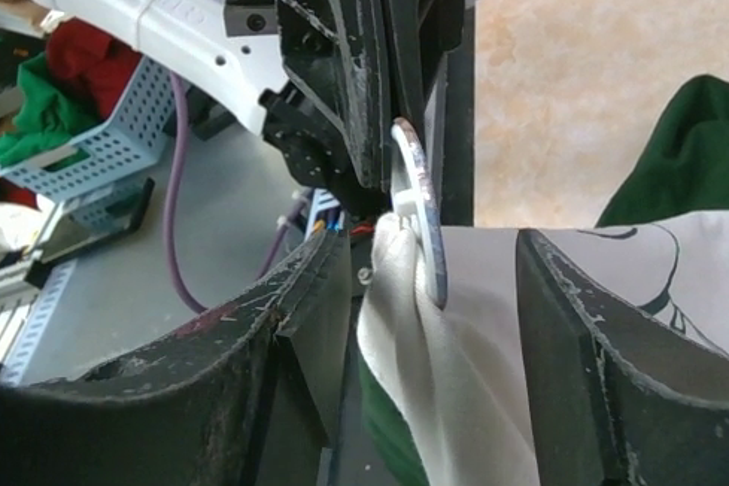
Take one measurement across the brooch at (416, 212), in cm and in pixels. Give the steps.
True size ≈ 4.2 cm
Opposite edges: (394, 122), (440, 306)
Apparent size = √((440 − 394)² + (306 − 122)²) = 190 px
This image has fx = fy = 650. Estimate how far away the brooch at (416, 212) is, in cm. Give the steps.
Distance = focal length × true size ÷ apparent size = 650 × 4.2 ÷ 190 = 14.4 cm
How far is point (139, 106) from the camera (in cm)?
77.0
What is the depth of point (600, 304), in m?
0.10
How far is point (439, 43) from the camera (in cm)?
21.0
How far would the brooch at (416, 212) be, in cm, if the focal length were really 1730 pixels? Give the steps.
Distance = focal length × true size ÷ apparent size = 1730 × 4.2 ÷ 190 = 38.2 cm
